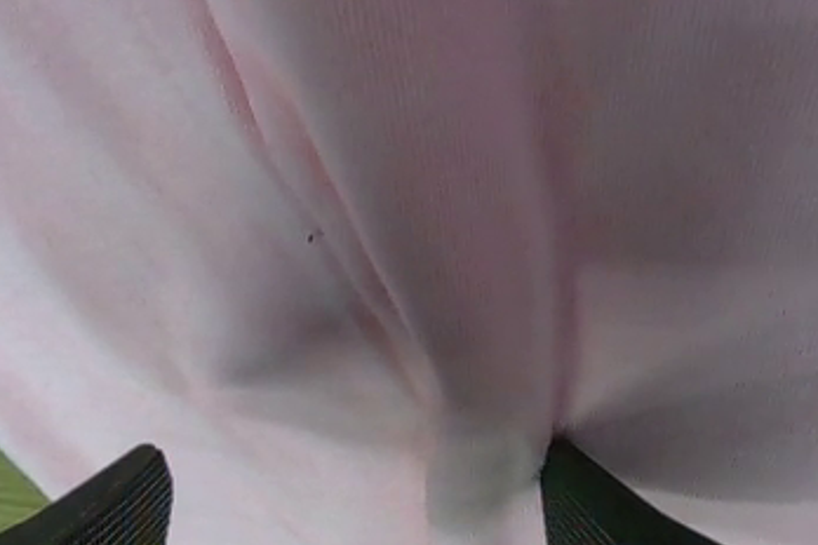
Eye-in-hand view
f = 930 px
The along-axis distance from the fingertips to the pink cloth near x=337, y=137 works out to 0.3 inches.
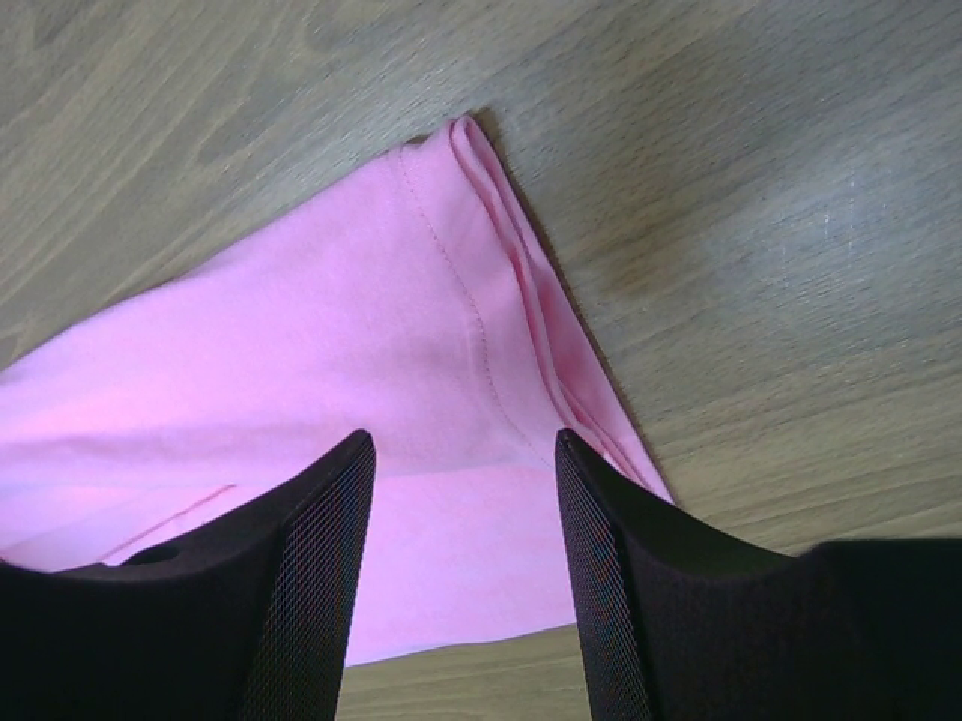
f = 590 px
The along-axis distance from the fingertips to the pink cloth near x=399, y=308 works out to 2.5 inches.
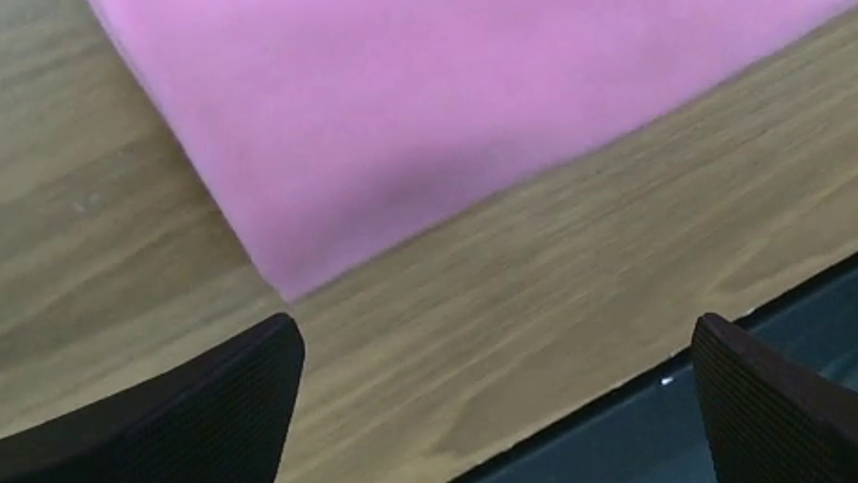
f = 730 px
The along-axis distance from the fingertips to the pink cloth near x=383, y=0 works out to 2.3 inches.
